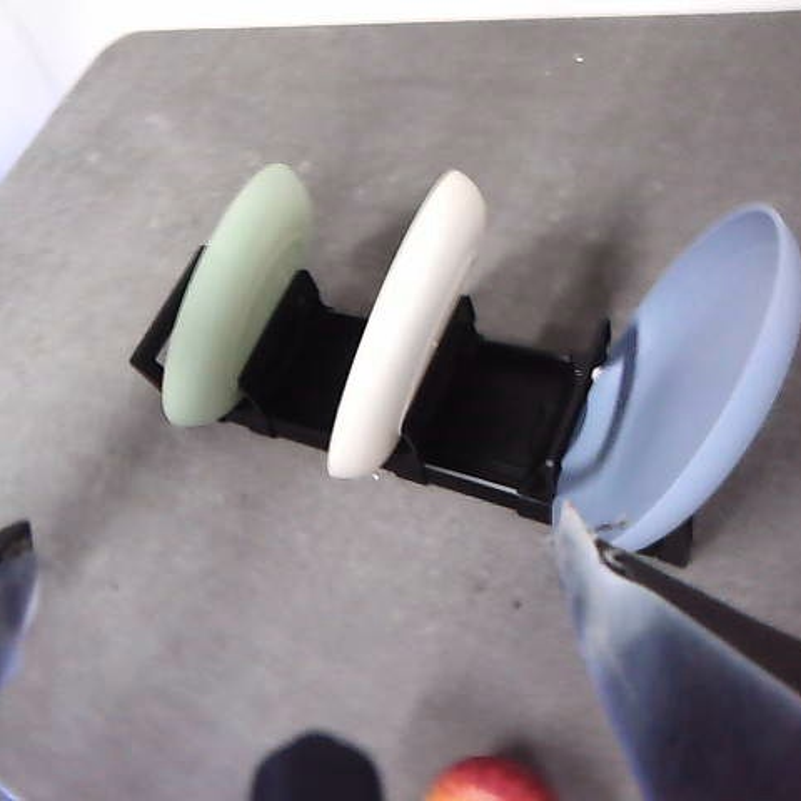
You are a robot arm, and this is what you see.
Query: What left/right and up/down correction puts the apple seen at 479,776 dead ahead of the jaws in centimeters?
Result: right 8.6 centimetres, then down 23.4 centimetres
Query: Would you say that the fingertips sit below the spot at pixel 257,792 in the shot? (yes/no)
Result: no
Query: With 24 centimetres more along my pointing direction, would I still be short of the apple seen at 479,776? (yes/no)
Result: no
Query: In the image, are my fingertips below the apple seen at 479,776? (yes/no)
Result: no
